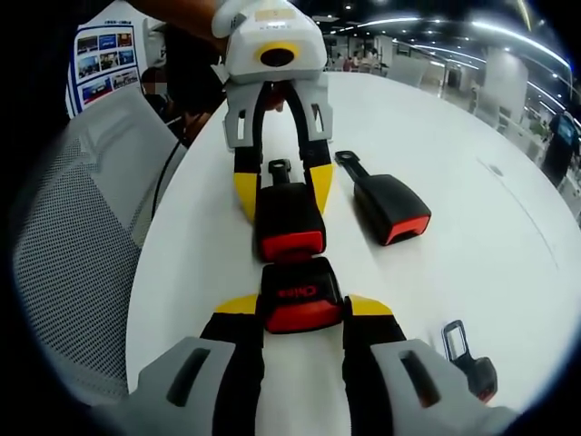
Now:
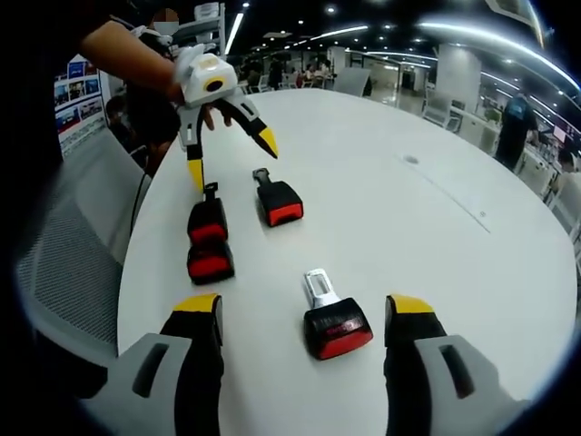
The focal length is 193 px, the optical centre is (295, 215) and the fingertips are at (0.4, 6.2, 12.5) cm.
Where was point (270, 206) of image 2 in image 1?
[390, 216]
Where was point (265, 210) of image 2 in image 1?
[382, 221]
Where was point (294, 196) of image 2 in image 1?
[420, 204]
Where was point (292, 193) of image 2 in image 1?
[415, 197]
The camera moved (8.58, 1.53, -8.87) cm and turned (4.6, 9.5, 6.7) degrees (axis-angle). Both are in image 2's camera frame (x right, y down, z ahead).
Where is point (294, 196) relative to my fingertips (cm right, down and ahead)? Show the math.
Same point in image 1: (420, 204)
Lens distortion: too large to triangulate
Depth by eye ≈ 25.1 cm
Right of the camera = (x - centre x) * depth / focal length = (294 - 295) * 25.1 / 193 = -0.1 cm
Down from the camera = (y - centre y) * depth / focal length = (196 - 215) * 25.1 / 193 = -2.5 cm
From the fingertips = (right, down, depth) - fingertips = (-0.1, -2.5, 25.1) - (0.4, 6.2, 12.5) = (-0.5, -8.7, 12.6) cm
Between the fingers? no
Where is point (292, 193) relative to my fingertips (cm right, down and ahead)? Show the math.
Same point in image 1: (415, 197)
Lens distortion: too large to triangulate
Depth by eye ≈ 25.7 cm
Right of the camera ≈ -0.4 cm
Down from the camera ≈ -3.1 cm
From the fingertips = (right, down, depth) - fingertips = (-0.4, -3.1, 25.7) - (0.4, 6.2, 12.5) = (-0.8, -9.3, 13.2) cm
Between the fingers? no
